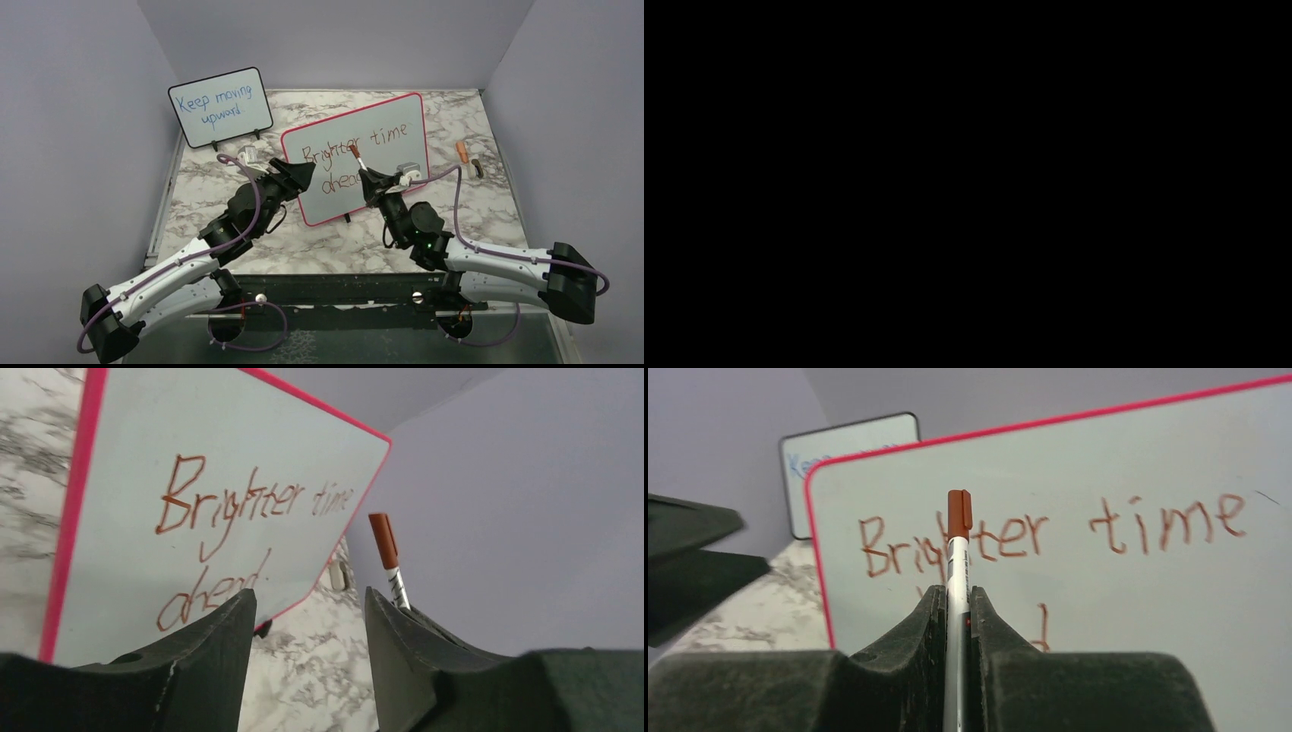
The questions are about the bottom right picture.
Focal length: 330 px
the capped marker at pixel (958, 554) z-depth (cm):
15.3
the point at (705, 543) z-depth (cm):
16.0
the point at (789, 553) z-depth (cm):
67.8
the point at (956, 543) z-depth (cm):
15.9
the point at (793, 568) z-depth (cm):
63.5
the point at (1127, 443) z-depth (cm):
25.5
